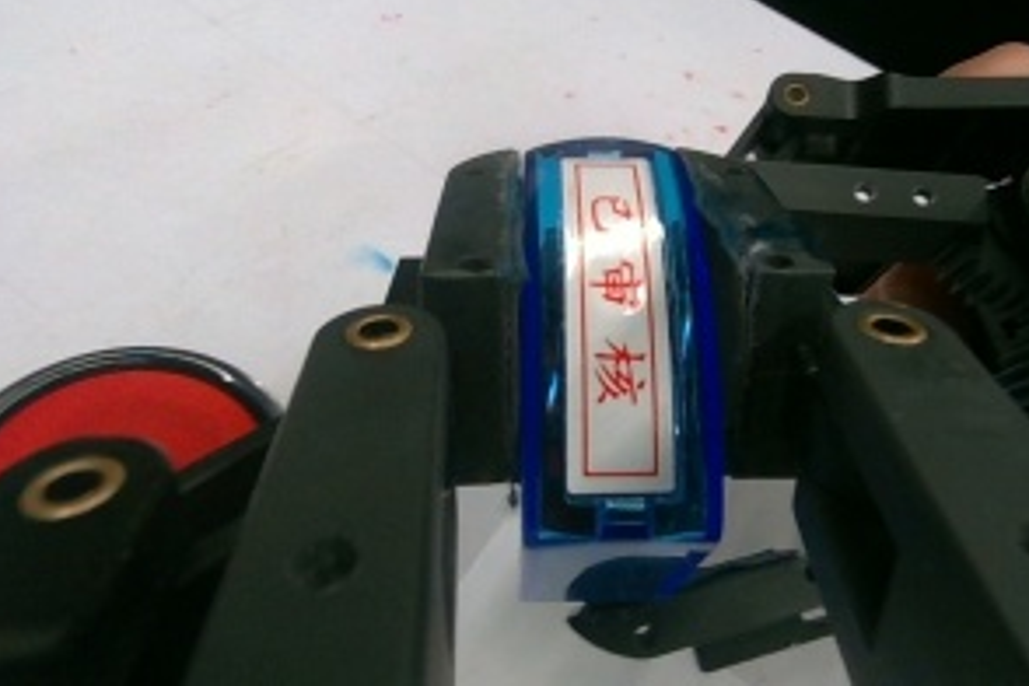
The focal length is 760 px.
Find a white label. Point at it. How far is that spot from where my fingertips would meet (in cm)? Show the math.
Where the fingertips would meet: at (590, 233), depth ≈ 10.8 cm
White label: at (621, 407), depth ≈ 8.8 cm
Forward = object depth - fingertip depth = 8.8 - 10.8 = -2.0 cm
Right of the fingertips ≈ 0.3 cm
Down from the fingertips ≈ 2.1 cm
Distance = √(forward² + right² + down²) = √((-2.0)² + 0.3² + 2.1²) = 2.9 cm
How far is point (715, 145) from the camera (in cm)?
33.4
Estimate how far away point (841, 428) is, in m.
0.07
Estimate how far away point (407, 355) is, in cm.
7.4
